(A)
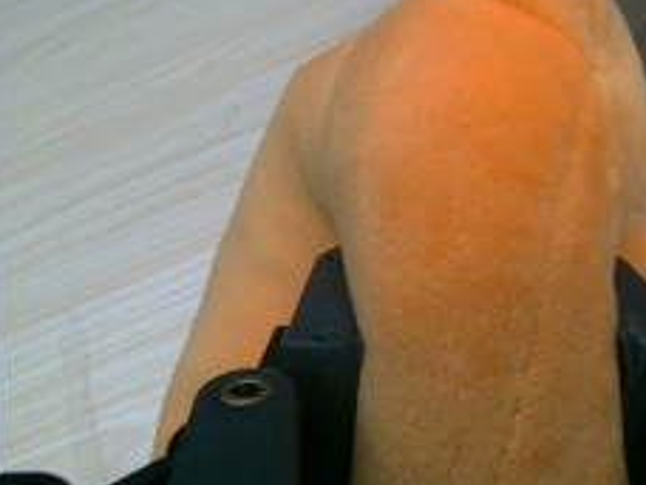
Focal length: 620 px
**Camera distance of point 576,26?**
About 3.3in

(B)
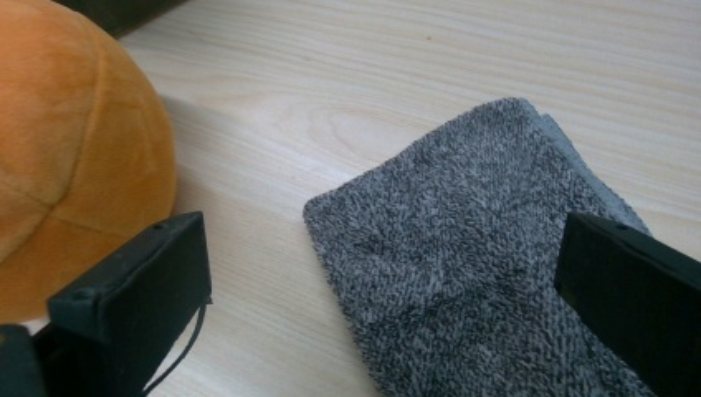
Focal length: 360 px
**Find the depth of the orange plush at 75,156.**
About 4.5in

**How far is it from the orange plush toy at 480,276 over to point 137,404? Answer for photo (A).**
About 6.8in

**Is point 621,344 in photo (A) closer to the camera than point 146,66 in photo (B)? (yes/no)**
Yes

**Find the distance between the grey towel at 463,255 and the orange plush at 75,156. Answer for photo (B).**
About 5.7in

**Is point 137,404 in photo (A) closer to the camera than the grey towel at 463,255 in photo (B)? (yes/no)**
No

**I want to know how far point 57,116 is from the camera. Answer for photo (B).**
About 4.4in

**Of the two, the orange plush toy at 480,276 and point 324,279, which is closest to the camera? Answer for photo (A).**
The orange plush toy at 480,276

